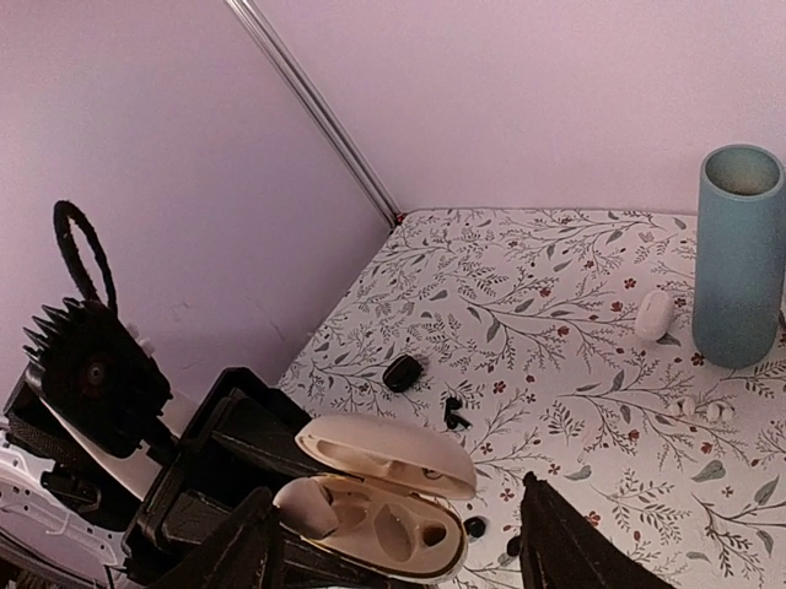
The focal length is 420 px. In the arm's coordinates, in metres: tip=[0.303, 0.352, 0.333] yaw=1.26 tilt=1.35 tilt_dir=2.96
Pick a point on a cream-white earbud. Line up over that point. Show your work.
Cream-white earbud: at (303, 502)
Spot straight below the gripper: (423, 519)
Error right in the picture ~ -0.027 m
Error up in the picture ~ 0.004 m
Picture right, in the arm's axes = (cos(yaw), sin(yaw)) = (cos(1.26), sin(1.26)) = (0.306, 0.952)
Picture up, in the arm's axes = (-sin(yaw), cos(yaw)) = (-0.952, 0.306)
Move = error right * picture right + error up * picture up = -0.027 * (0.306, 0.952) + 0.004 * (-0.952, 0.306) = (-0.012, -0.024) m
Target = tip + move = (0.303, 0.352) + (-0.012, -0.024) = (0.291, 0.328) m
Length of the move = sqrt((-0.012)**2 + (-0.024)**2) = 0.027 m
Already lined up (within 0.02 m)? 0.027 >= 0.02, so no
